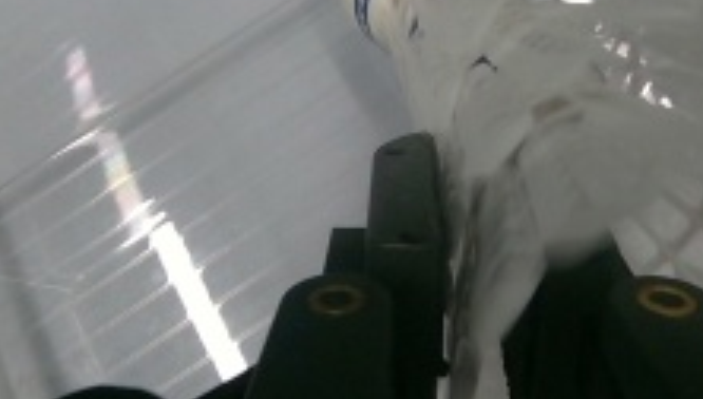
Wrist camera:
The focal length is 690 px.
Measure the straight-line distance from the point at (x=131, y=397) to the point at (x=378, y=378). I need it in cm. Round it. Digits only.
2
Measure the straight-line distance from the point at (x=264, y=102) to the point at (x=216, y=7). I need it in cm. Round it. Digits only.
3
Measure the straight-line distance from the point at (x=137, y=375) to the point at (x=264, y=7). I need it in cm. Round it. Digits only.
10
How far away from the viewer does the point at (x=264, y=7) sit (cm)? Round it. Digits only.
19
